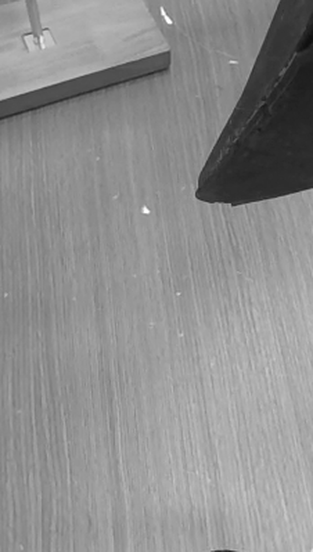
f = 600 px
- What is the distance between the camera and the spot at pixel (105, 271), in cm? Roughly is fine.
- 47cm.
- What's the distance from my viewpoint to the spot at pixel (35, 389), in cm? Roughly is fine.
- 42cm.
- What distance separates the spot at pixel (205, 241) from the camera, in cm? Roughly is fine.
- 48cm.
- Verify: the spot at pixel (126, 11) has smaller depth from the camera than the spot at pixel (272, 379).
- No.
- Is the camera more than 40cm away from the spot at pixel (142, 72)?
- Yes.
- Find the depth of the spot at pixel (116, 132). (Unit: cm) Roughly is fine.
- 54cm.
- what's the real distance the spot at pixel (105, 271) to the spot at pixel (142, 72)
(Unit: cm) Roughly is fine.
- 21cm.
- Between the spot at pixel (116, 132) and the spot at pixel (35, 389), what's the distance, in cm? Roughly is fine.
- 25cm.
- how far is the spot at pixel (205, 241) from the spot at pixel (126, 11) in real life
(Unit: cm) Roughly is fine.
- 25cm.
